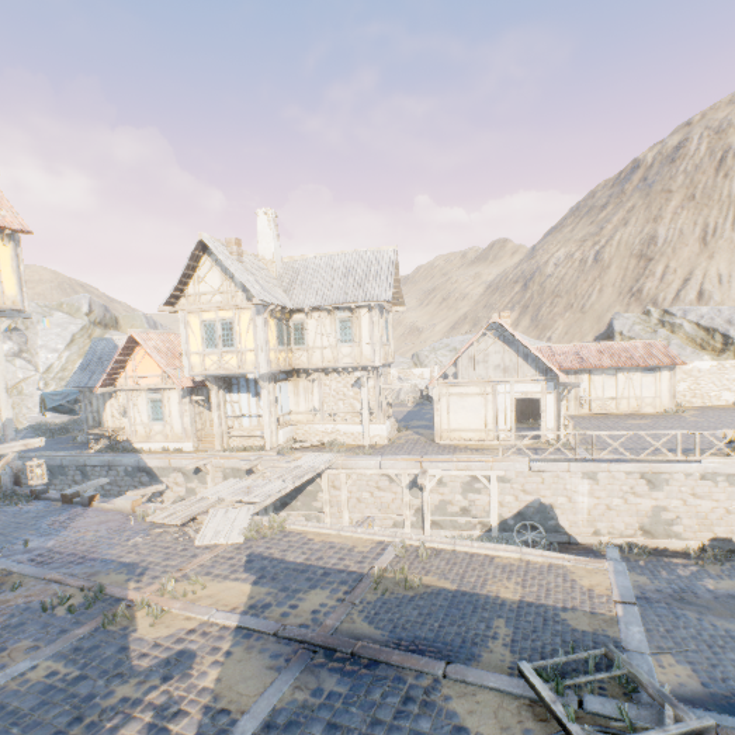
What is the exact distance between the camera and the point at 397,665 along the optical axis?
6.34 m

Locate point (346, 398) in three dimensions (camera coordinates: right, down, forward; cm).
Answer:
(-111, 167, 2320)

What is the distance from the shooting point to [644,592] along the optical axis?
13628 mm

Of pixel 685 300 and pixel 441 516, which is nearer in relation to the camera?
pixel 441 516

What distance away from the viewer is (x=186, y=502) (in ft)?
45.6

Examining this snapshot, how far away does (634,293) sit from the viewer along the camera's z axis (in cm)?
5991

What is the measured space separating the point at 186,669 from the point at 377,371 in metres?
17.1

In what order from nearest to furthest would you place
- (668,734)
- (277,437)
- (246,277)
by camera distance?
(668,734) → (246,277) → (277,437)

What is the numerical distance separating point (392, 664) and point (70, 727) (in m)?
4.31

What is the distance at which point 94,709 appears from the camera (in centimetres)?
582

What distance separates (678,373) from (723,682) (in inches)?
992

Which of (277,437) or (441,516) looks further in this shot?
(277,437)

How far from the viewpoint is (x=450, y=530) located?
18.4 m

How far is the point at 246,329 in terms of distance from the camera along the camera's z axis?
20.3 m

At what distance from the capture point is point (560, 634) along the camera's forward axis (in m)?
6.93

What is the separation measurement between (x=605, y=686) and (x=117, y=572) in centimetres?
974

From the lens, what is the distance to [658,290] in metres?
57.6

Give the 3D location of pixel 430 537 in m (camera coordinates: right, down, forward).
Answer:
(1.54, 4.18, 10.71)

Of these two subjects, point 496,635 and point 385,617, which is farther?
point 385,617

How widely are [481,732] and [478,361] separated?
1731 cm

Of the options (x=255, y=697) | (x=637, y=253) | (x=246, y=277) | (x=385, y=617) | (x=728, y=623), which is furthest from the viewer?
(x=637, y=253)

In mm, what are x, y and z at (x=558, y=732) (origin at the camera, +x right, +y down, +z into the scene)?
(2255, 4327, 5001)

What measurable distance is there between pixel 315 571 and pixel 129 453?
59.3 ft
